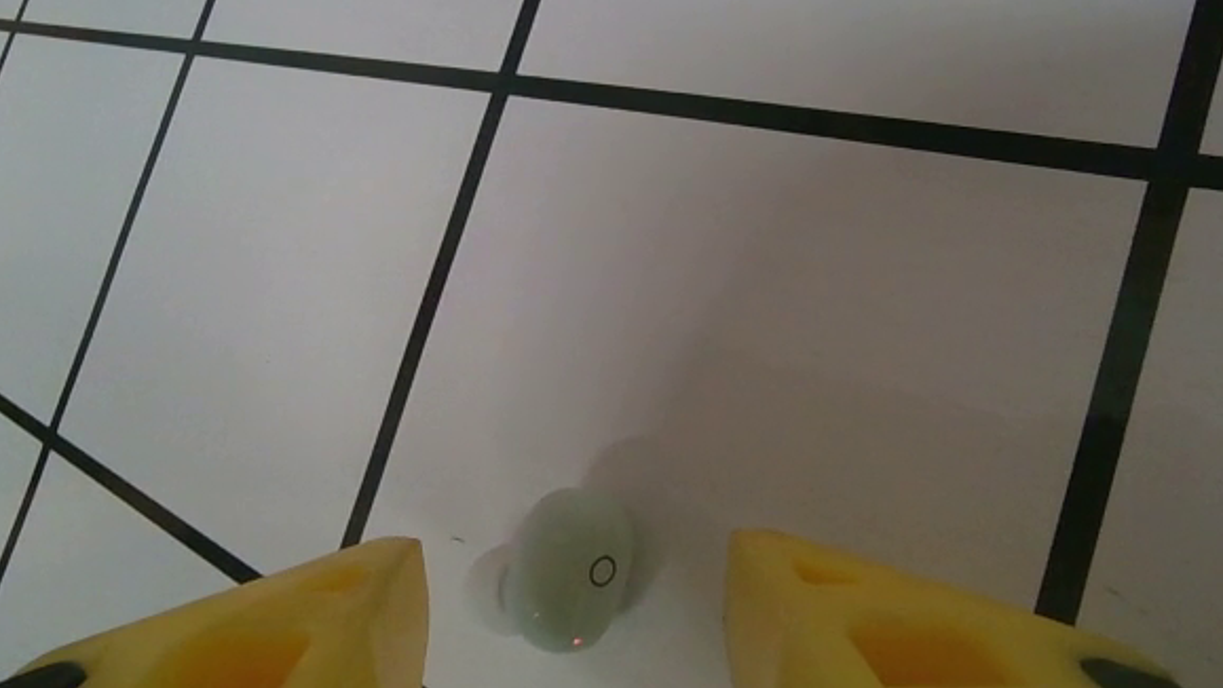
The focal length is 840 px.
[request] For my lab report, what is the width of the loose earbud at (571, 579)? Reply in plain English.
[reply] Around 0.017 metres, I'd say.
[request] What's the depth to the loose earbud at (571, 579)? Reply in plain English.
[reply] 0.109 metres from the camera.
